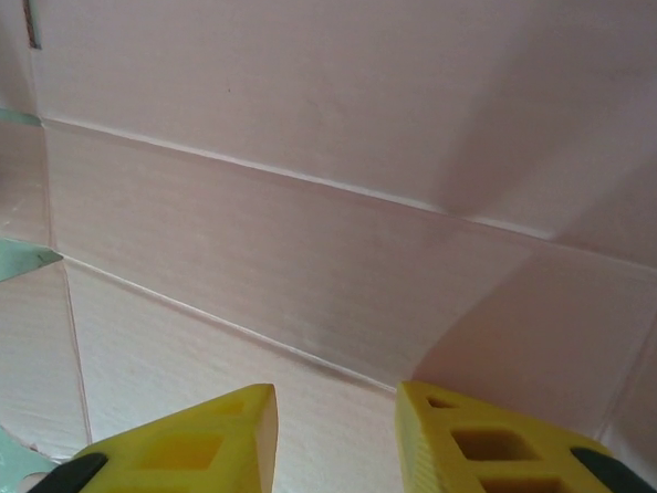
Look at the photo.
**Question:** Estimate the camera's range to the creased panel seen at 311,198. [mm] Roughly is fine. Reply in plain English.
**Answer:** The picture puts the creased panel seen at 311,198 at a depth of 91 mm.

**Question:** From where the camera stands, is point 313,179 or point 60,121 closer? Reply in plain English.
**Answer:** Comparing point 313,179 and point 60,121, the smaller distance from the camera belongs to point 313,179.

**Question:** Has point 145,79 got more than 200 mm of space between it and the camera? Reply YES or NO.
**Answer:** NO

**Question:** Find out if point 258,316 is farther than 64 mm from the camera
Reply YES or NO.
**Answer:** YES

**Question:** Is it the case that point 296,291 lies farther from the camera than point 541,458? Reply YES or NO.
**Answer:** YES

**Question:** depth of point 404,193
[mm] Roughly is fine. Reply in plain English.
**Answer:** From where the picture was taken, point 404,193 is about 83 mm away.

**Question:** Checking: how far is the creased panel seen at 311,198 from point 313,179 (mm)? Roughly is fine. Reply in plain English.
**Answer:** The estimated distance from point 313,179 to the creased panel seen at 311,198 is 4 mm.

